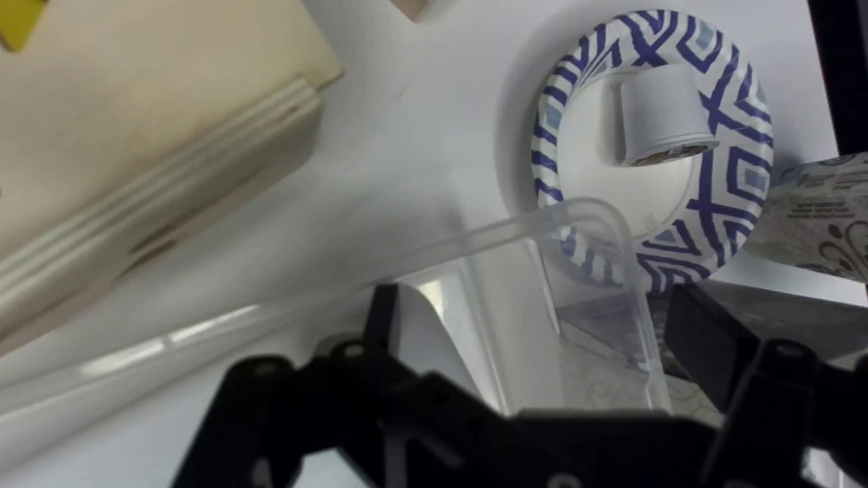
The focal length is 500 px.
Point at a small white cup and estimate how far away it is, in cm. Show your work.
Location: (667, 134)
Edge pixels: (651, 68), (671, 160)
Apparent size = sqrt((671 - 651)^2 + (160 - 68)^2) = 94 px
Real size ≈ 5.1 cm
Distance from the camera = focal length * real size / apparent size = 500 * 5.1 / 94 = 27.1 cm
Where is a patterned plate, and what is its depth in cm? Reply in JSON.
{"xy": [646, 39], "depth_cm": 27.0}
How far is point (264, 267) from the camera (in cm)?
25.2
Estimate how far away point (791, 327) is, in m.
0.216
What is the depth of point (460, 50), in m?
0.270
